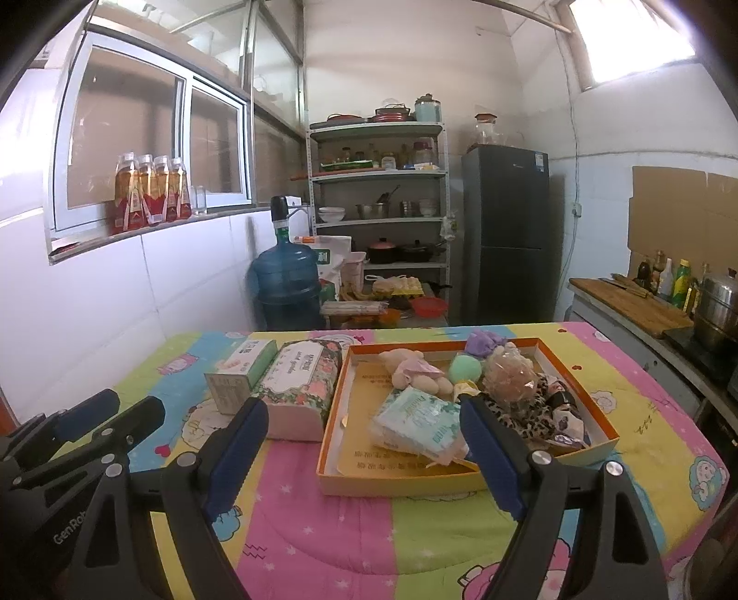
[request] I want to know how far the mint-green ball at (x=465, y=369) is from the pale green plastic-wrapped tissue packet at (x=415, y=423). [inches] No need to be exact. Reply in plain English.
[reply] About 5 in apart.
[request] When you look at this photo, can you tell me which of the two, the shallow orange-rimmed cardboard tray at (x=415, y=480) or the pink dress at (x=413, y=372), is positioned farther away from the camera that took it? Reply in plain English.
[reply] My answer is the pink dress.
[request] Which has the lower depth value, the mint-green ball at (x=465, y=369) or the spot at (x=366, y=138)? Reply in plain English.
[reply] The mint-green ball at (x=465, y=369) is closer.
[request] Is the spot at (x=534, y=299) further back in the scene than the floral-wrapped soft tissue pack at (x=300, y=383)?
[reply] Yes.
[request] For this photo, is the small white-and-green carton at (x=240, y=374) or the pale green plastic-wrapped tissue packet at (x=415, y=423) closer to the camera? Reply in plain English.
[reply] The pale green plastic-wrapped tissue packet is nearer.
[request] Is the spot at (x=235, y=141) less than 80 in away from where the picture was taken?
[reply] Yes.
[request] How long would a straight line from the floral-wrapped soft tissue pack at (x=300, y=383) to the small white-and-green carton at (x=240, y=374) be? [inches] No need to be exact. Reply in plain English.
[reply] That's roughly 3 in.
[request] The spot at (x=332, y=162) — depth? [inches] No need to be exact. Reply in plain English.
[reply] Estimated at 79 in.
